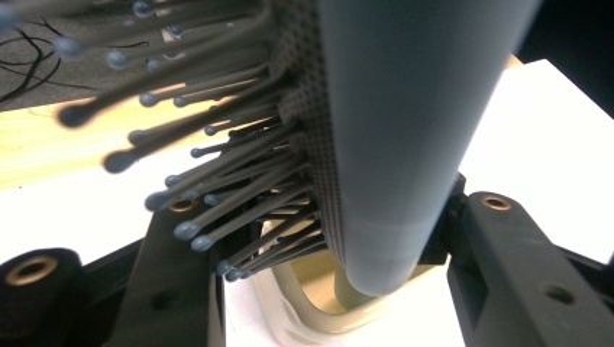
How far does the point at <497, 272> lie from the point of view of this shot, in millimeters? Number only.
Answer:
60
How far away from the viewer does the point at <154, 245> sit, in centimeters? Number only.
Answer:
6.6
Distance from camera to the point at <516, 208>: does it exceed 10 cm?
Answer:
No
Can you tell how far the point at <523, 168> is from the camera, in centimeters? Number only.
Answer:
32.0
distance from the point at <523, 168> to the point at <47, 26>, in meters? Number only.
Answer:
1.723
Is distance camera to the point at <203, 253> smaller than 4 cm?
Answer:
No
